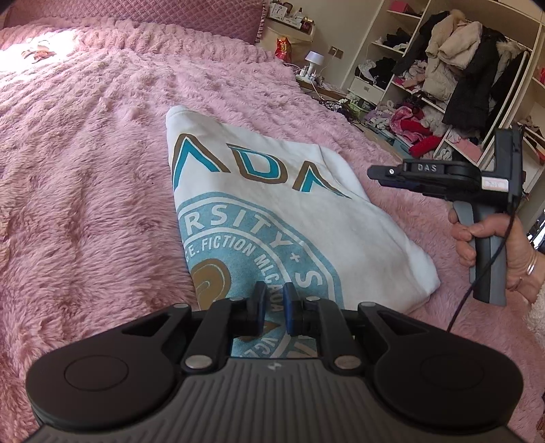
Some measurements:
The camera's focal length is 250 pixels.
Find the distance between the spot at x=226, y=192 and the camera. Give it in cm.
21.0 cm
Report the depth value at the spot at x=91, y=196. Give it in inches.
7.8 in
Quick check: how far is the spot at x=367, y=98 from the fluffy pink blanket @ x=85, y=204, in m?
2.792 m
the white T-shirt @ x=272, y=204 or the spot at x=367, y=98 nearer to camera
the white T-shirt @ x=272, y=204
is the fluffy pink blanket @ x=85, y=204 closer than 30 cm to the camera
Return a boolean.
true
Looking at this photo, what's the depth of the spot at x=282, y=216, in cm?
22.0 cm
